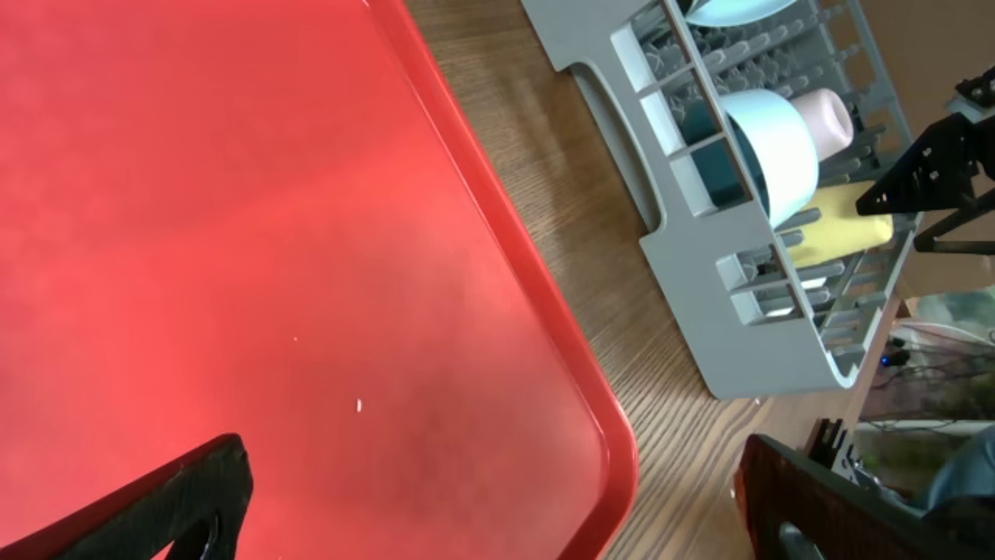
With respect to the gripper tips, the lateral displacement of the red tray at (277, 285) is 107 mm left.
The gripper's remaining advance to be level with the red tray is 149 mm.
